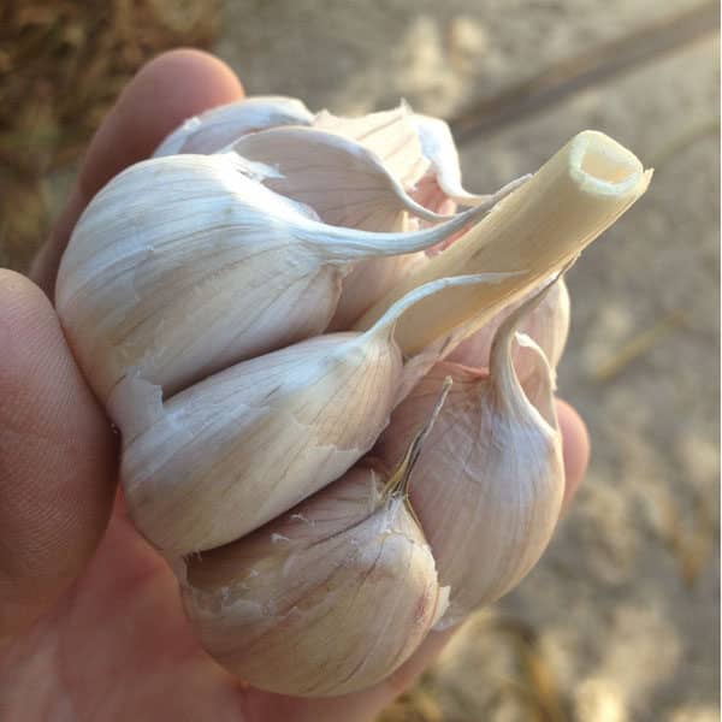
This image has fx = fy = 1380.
A straight line from the head of garlic at (302, 391) to the garlic stem at (524, 238) would be 27 millimetres long.
The z-distance from the camera to the head of garlic at (302, 391) is 138 millimetres.
Relative to the camera, the garlic clove at (203, 270) sits at a depth of 141 millimetres.
The image puts the garlic stem at (524, 238) at a depth of 139 millimetres.
